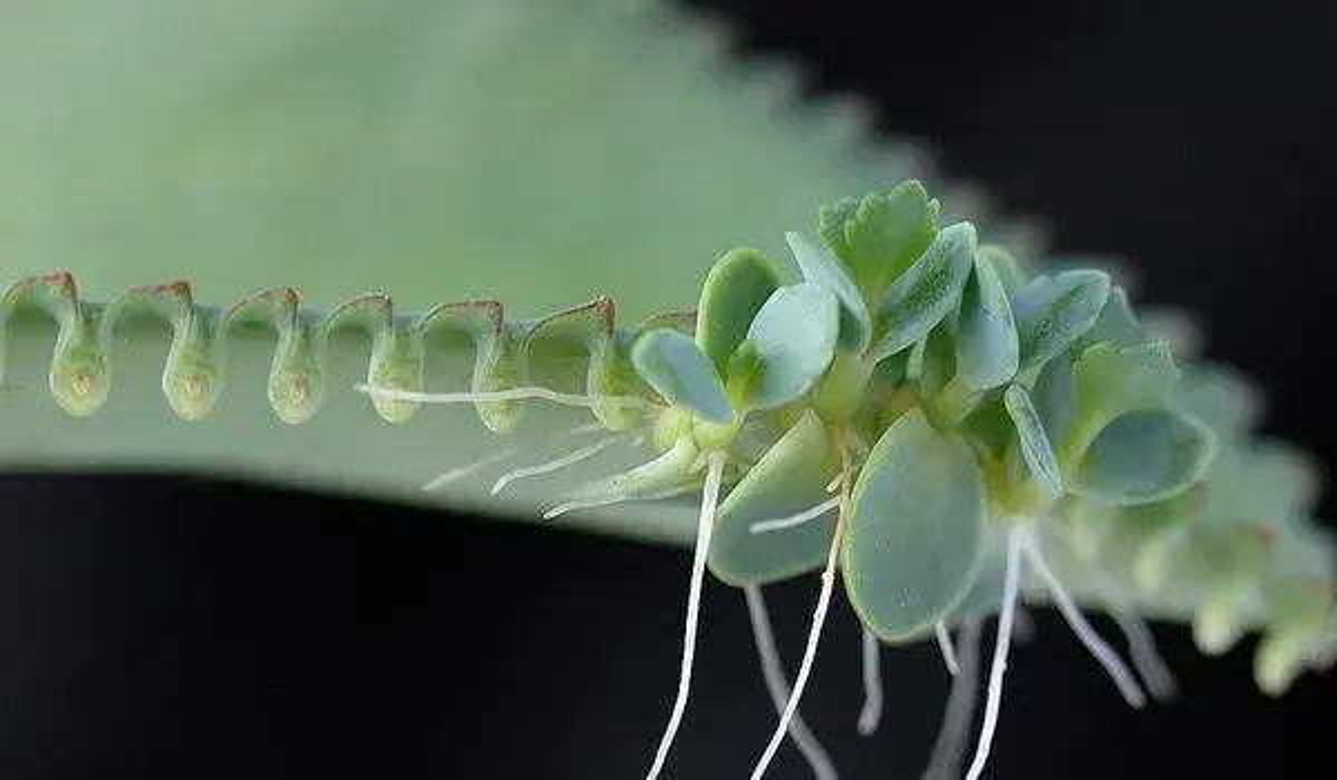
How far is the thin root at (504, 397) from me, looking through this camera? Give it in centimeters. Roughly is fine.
11 cm.
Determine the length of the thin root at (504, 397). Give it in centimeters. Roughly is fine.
1 cm.
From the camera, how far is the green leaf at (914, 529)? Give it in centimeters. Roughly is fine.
11 cm.
